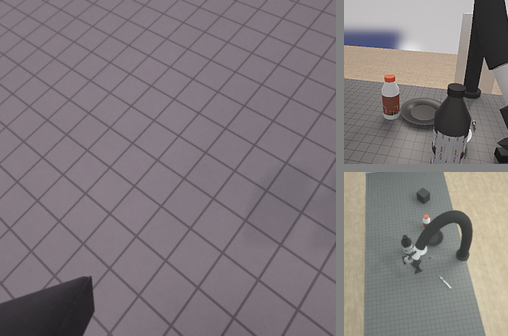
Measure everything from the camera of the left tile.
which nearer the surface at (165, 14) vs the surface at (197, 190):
The surface at (197, 190).
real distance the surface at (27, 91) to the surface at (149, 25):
13.3 centimetres.
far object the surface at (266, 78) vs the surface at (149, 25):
The surface at (149, 25).
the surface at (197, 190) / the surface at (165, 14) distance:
19.5 centimetres.
